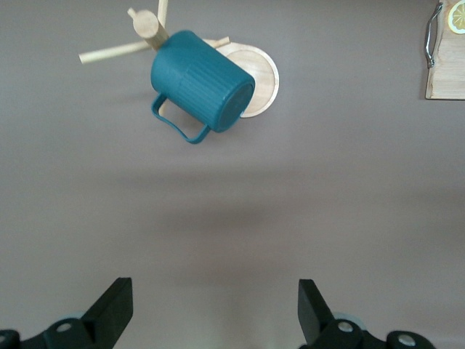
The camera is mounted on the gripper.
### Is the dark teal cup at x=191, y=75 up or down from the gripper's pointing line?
up

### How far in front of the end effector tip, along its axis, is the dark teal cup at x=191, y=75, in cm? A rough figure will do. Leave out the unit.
15

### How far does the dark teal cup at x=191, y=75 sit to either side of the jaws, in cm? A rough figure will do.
4 left

